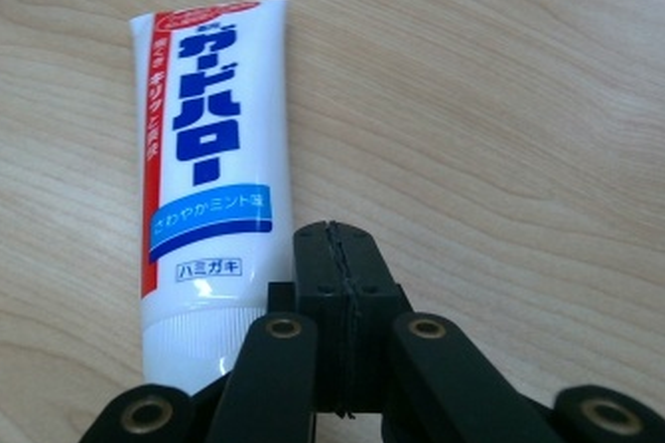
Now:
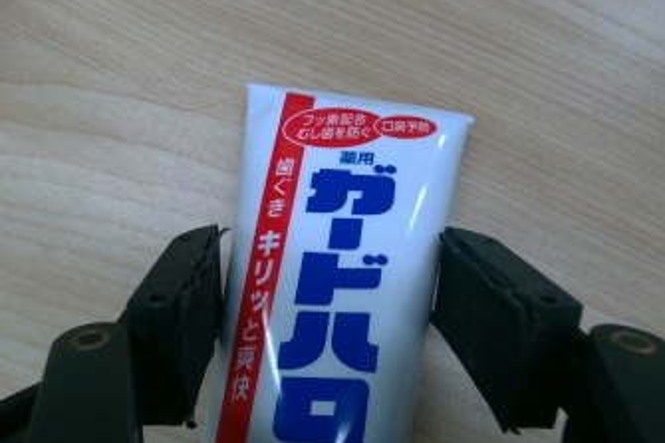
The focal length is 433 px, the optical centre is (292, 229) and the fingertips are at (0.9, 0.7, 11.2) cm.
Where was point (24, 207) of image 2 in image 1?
[23, 77]
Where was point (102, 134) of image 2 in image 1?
[86, 37]
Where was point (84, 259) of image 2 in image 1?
[58, 110]
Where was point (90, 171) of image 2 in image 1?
[73, 57]
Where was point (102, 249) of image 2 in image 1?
[72, 105]
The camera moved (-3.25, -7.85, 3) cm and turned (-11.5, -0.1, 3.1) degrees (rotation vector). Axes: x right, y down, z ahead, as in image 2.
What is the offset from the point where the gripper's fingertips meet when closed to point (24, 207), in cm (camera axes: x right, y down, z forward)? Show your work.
Match in image 1: (23, 77)
Lens distortion: small
Without the rotation = (23, 77) rotated by (11.5, 0.1, -3.1) degrees = (-12, -12)
Disparity in y = -12 - 207 = -219 px
Pixels from centre = -12 - 229 = -241 px
Depth = (focal length * move down - pixels from centre * move ahead) / disparity = (433 * (-7.85) - (-241) * 3) / (-219) = (-3399.05 - (-723)) / (-219) = -2676.05 / (-219) = 12.2 cm
Right of the camera = (x - centre x) * depth / focal length = (24 - 292) * 12.2 / 433 = -7.6 cm
Down from the camera = (y - centre y) * depth / focal length = (207 - 229) * 12.2 / 433 = -0.6 cm
From the fingertips = (right, down, depth) - fingertips = (-7.6, -0.6, 12.2) - (0.9, 0.7, 11.2) = (-8.5, -1.3, 1.0) cm
Would the fingertips close on that exact spot? no
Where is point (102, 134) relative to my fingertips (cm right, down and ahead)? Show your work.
Match in image 1: (86, 37)
Lens distortion: small
Without the rotation = (86, 37) rotated by (11.5, 0.1, -3.1) degrees = (49, -65)
Disparity in y = -65 - 134 = -199 px
Pixels from centre = -65 - 229 = -294 px
Depth = (focal length * move down - pixels from centre * move ahead) / disparity = (433 * (-7.85) - (-294) * 3) / (-199) = (-3399.05 - (-882)) / (-199) = -2517.05 / (-199) = 12.6 cm
Right of the camera = (x - centre x) * depth / focal length = (102 - 292) * 12.6 / 433 = -5.5 cm
Down from the camera = (y - centre y) * depth / focal length = (134 - 229) * 12.6 / 433 = -2.8 cm
From the fingertips = (right, down, depth) - fingertips = (-5.5, -2.8, 12.6) - (0.9, 0.7, 11.2) = (-6.4, -3.5, 1.4) cm
Would the fingertips close on that exact spot? no
